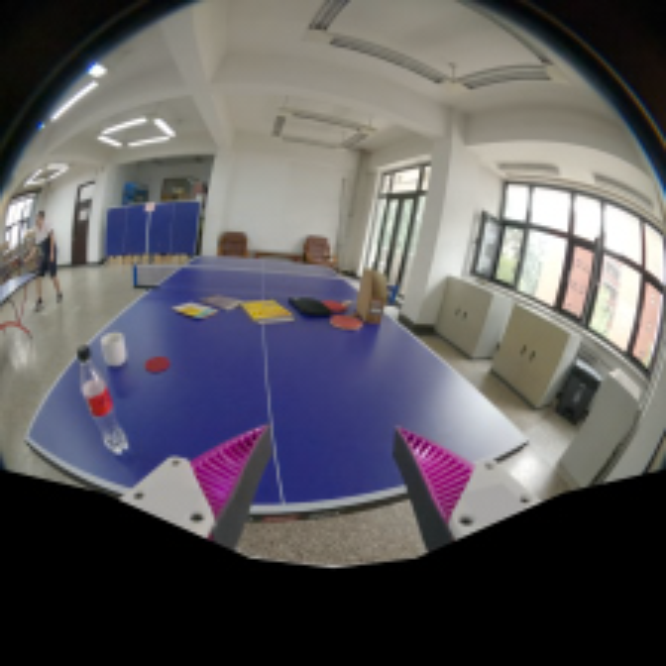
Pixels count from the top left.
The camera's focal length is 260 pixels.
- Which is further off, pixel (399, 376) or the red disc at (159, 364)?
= pixel (399, 376)
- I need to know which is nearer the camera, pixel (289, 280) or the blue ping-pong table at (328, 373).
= blue ping-pong table at (328, 373)
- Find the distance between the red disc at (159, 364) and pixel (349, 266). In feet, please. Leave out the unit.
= 22.3
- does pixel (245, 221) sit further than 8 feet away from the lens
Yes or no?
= yes
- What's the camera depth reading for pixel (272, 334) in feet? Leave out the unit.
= 3.4
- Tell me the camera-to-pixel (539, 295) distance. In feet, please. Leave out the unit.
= 9.9
